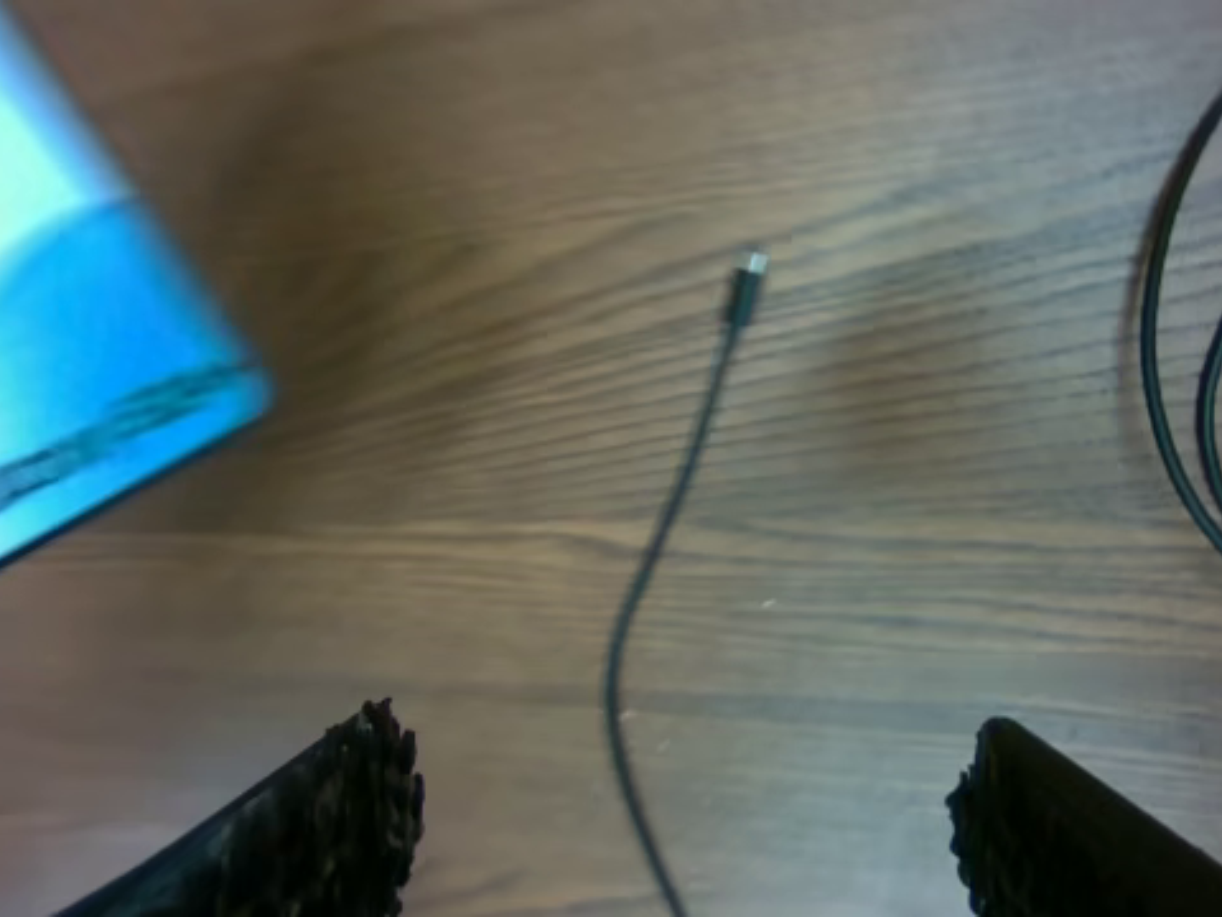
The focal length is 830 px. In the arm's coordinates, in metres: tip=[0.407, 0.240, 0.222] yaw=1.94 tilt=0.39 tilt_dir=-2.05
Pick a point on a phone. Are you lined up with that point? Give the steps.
Phone: pixel (80, 378)
Where the gripper would land: (864, 470)
Offset right in the image ≈ -0.149 m
Offset up in the image ≈ 0.038 m
Image right, in the arm's axes = (cos(yaw), sin(yaw)) = (cos(1.94), sin(1.94)) = (-0.361, 0.933)
Image up, in the arm's axes = (-sin(yaw), cos(yaw)) = (-0.933, -0.361)
Move = offset right * image right + offset up * image up = -0.149 * (-0.361, 0.933) + 0.038 * (-0.933, -0.361) = (0.018, -0.153) m
Goal = tip + move = (0.407, 0.240) + (0.018, -0.153) = (0.425, 0.087) m
Length of the move = sqrt(0.018^2 + (-0.153)^2) = 0.154 m
Lined up (within 0.02 m)? 0.154 >= 0.02, so no
